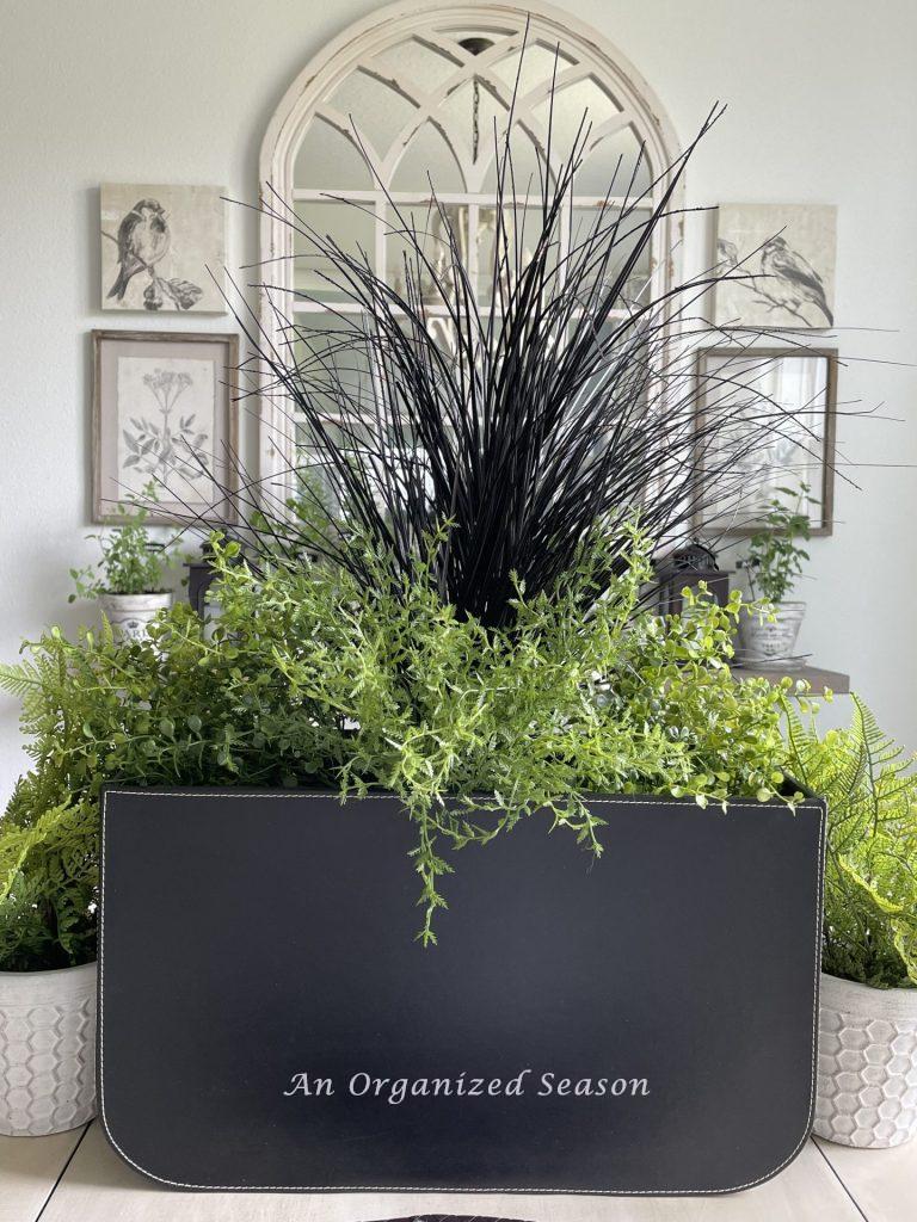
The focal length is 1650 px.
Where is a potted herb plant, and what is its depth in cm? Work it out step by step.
Pixel: (775, 579)
Opposite edges: (763, 665), (791, 489)
Apparent span = sqrt((791 - 763)^2 + (665 - 489)^2) = 178 px
True span: about 32.4 cm
Distance = focal length * true span / apparent span = 1650 * 32.4 / 178 = 300.3 cm
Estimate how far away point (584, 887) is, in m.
1.423
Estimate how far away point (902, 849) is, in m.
1.474
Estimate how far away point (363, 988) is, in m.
1.423
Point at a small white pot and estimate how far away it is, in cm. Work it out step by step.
Pixel: (133, 612)
Opposite edges: (105, 617), (171, 603)
Apparent span = sqrt((171 - 105)^2 + (617 - 603)^2) = 67 px
True span: about 11.7 cm
Distance = focal length * true span / apparent span = 1650 * 11.7 / 67 = 288.1 cm
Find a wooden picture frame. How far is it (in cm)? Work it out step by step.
Pixel: (165, 423)
Opposite edges: (160, 333), (170, 520)
Apparent span = sqrt((170 - 160)^2 + (520 - 333)^2) = 187 px
True span: about 34.3 cm
Distance = focal length * true span / apparent span = 1650 * 34.3 / 187 = 302.6 cm
